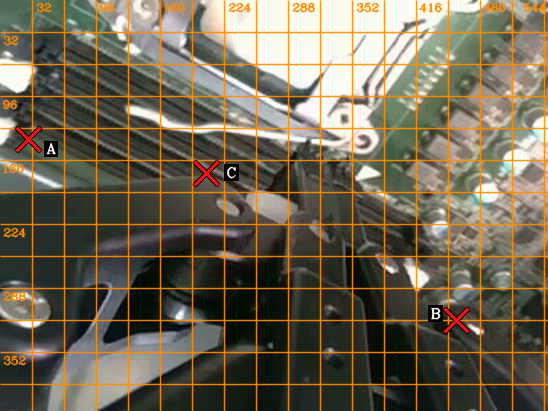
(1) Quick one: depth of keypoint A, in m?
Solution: 0.204 meters.
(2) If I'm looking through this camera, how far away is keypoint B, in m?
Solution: 0.114 meters.
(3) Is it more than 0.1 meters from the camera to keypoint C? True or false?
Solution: True.
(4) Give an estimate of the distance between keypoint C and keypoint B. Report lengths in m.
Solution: 0.118 meters.
